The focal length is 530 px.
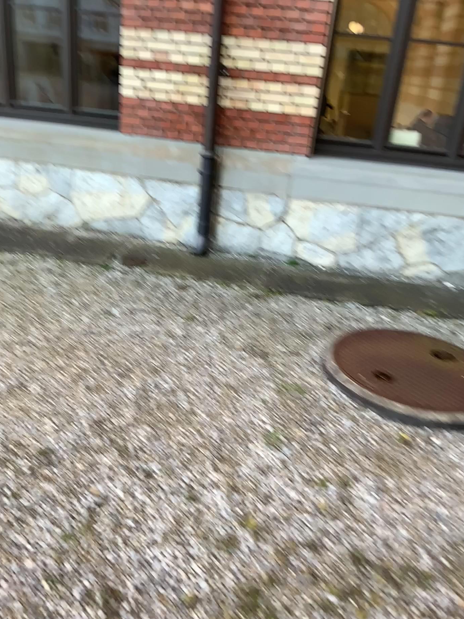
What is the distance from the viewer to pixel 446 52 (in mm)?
4072

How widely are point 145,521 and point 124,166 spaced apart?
10.8 ft

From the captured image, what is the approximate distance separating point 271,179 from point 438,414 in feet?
7.96

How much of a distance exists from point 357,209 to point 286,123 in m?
0.88

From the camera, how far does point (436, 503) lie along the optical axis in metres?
2.05

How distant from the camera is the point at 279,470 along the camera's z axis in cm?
214

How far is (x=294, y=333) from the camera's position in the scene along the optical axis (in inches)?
130

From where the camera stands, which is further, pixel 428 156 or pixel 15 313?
pixel 428 156

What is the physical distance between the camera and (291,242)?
175 inches

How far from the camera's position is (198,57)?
4.07 m

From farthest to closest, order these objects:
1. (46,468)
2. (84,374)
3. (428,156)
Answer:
(428,156) → (84,374) → (46,468)

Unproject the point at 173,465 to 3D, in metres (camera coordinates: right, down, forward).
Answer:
(-0.23, 0.62, 2.12)

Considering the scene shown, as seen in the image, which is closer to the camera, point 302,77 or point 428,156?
point 302,77

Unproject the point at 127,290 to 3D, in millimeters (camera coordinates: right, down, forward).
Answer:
(-729, -131, 3720)

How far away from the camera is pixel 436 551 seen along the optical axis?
6.01ft

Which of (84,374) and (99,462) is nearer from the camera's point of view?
(99,462)

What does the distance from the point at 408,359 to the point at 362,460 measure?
2.99 ft

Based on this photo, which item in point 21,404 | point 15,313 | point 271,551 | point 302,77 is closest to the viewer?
point 271,551

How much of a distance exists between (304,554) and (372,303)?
242cm

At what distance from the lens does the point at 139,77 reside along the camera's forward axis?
4233 mm

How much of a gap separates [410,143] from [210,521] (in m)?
3.59

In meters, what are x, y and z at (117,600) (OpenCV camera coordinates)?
(-0.34, 0.86, 1.58)

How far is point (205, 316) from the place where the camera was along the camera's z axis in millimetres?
3439
